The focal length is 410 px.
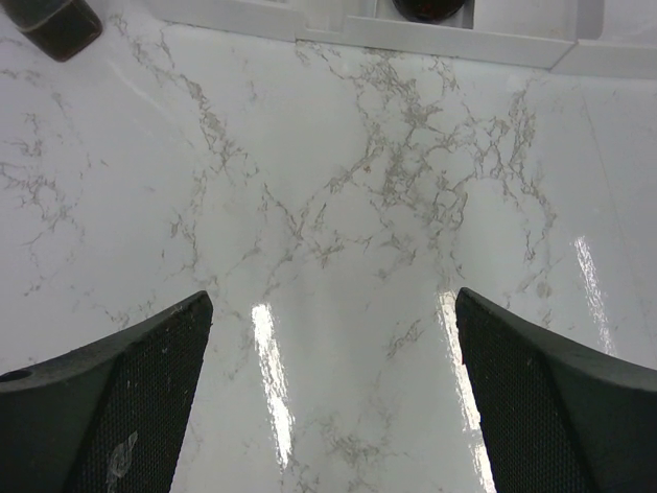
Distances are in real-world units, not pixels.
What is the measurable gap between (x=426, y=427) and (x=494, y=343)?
0.242 m

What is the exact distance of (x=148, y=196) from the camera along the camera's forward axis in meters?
0.341

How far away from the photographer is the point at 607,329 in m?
0.329

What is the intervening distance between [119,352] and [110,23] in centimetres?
37.4

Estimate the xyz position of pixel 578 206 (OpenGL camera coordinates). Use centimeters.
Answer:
(21.2, 3.4, -34.1)

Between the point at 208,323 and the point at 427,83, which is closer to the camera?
the point at 208,323

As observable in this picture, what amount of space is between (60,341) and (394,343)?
0.267 metres

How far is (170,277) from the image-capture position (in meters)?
0.333

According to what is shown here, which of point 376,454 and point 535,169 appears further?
point 535,169

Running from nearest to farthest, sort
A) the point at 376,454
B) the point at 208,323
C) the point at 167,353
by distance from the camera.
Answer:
the point at 167,353 → the point at 208,323 → the point at 376,454

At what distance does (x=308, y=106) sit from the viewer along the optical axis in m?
0.350

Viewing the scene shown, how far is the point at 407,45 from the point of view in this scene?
13.56 inches

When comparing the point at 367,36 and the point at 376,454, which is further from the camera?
the point at 367,36

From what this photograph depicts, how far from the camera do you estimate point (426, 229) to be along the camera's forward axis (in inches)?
13.33

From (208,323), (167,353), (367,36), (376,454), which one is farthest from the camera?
(367,36)

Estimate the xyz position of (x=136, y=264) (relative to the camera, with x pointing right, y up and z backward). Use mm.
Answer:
(-156, -15, -334)

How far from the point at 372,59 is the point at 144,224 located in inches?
9.42

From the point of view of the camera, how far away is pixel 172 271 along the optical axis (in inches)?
13.14

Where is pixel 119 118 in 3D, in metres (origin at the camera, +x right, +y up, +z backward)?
(-0.177, 0.109, -0.348)

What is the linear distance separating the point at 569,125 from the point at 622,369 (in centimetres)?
33.9

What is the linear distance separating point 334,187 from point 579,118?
223mm

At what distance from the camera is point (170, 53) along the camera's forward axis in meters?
0.355

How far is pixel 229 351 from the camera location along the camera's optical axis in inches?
12.86
